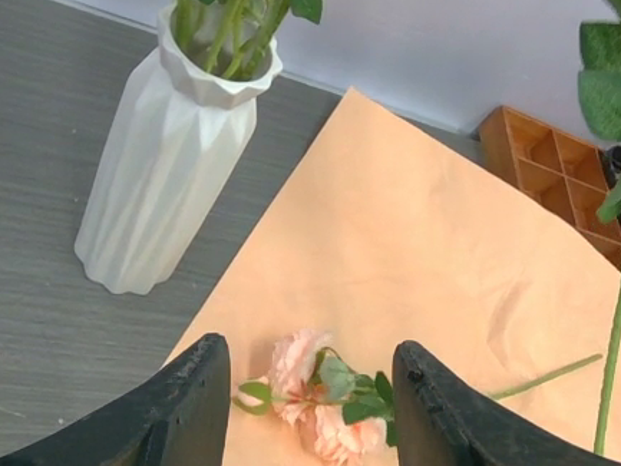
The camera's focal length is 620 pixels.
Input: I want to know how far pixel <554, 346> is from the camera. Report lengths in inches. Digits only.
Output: 26.6
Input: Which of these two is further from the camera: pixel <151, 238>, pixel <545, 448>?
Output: pixel <151, 238>
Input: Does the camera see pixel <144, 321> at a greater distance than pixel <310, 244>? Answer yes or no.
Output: no
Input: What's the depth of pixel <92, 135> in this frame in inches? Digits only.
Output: 22.1
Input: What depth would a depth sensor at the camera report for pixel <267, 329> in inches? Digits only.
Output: 21.2
